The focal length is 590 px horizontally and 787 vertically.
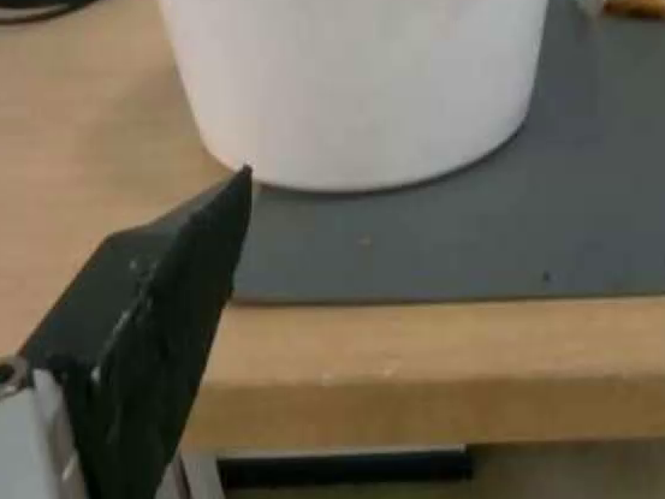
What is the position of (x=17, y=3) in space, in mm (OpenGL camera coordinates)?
(-314, 188, -637)

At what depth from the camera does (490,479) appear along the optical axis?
3.745 feet

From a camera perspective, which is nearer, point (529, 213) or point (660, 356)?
point (660, 356)

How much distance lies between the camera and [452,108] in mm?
261

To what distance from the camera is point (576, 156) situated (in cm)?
27.8

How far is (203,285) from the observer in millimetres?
114

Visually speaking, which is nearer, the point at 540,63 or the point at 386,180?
the point at 386,180

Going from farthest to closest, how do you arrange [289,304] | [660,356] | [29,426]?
[289,304], [660,356], [29,426]

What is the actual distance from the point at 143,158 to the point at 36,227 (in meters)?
0.06

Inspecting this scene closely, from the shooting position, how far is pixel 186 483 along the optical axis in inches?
48.46

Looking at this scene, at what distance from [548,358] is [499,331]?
0.065 ft

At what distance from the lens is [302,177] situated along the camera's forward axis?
276mm

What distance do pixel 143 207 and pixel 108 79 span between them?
17.8cm

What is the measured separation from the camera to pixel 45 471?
2.90 inches

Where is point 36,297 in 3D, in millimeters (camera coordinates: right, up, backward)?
(-121, -14, -266)

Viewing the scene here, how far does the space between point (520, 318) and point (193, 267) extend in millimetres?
141

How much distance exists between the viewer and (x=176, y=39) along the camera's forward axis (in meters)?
0.28
